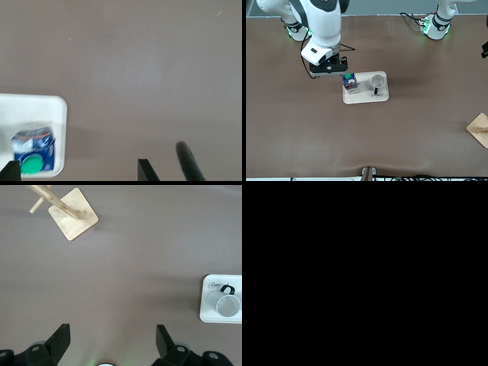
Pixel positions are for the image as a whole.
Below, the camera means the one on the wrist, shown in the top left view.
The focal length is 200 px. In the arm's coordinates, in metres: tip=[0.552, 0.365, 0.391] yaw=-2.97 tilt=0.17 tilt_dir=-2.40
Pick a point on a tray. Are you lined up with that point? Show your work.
Tray: at (3, 102)
Spot straight below the gripper: (67, 108)
Error right in the image ≈ -0.166 m
Error up in the image ≈ 0.021 m
Image right, in the arm's axes = (cos(yaw), sin(yaw)) = (cos(-2.97), sin(-2.97)) = (-0.985, -0.171)
Image up, in the arm's axes = (-sin(yaw), cos(yaw)) = (0.171, -0.985)
Move = error right × image right + error up × image up = -0.166 × (-0.985, -0.171) + 0.021 × (0.171, -0.985) = (0.167, 0.008) m
Goal = tip + move = (0.552, 0.365) + (0.167, 0.008) = (0.719, 0.373) m
Distance to move = √(0.167² + 0.008²) = 0.167 m
Lined up (within 0.02 m)? 0.167 ≥ 0.02, so no
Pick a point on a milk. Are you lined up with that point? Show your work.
Milk: at (34, 151)
Spot straight below the gripper: (67, 108)
Error right in the image ≈ -0.061 m
Error up in the image ≈ -0.048 m
Image right, in the arm's axes = (cos(yaw), sin(yaw)) = (cos(-2.97), sin(-2.97)) = (-0.985, -0.171)
Image up, in the arm's axes = (-sin(yaw), cos(yaw)) = (0.171, -0.985)
Move = error right × image right + error up × image up = -0.061 × (-0.985, -0.171) + (-0.048) × (0.171, -0.985) = (0.052, 0.058) m
Goal = tip + move = (0.552, 0.365) + (0.052, 0.058) = (0.604, 0.423) m
Distance to move = √(0.052² + 0.058²) = 0.078 m
Lined up (within 0.02 m)? 0.078 ≥ 0.02, so no
